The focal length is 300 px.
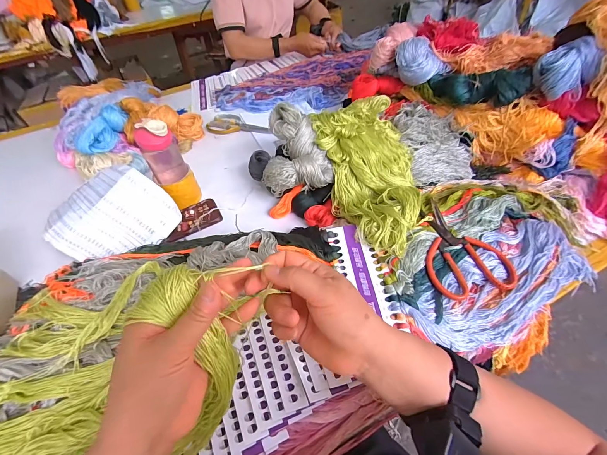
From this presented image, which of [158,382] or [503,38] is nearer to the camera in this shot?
[158,382]

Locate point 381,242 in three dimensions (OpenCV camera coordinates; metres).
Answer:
(0.128, 0.024, 0.485)

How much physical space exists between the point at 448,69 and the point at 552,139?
0.27m

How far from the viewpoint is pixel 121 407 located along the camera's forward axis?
0.634 ft

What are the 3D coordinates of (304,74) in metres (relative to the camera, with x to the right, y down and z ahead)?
(0.005, -0.549, 1.059)

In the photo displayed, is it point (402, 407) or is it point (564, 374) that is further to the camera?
point (564, 374)

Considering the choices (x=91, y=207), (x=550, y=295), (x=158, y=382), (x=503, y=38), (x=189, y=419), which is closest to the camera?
(x=158, y=382)

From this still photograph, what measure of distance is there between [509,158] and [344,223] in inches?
15.77

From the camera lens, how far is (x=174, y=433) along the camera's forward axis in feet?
0.70

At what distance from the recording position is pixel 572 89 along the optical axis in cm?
57.7

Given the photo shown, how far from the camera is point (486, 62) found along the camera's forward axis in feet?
2.15

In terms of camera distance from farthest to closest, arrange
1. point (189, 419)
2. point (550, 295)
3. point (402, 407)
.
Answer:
point (550, 295) → point (402, 407) → point (189, 419)

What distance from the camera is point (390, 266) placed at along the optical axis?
0.47 meters

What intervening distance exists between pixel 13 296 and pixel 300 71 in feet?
3.35

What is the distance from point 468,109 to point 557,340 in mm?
955

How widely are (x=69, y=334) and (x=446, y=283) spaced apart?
1.790 ft

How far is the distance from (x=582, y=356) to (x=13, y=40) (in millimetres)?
2917

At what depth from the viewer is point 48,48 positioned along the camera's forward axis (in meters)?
1.59

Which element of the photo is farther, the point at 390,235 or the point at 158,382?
the point at 390,235

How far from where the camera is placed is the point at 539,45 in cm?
59.1

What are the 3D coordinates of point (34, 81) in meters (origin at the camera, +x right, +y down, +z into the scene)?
(-1.793, -0.975, 1.976)

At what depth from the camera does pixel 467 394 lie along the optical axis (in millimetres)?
251

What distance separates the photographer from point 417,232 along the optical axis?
1.621ft
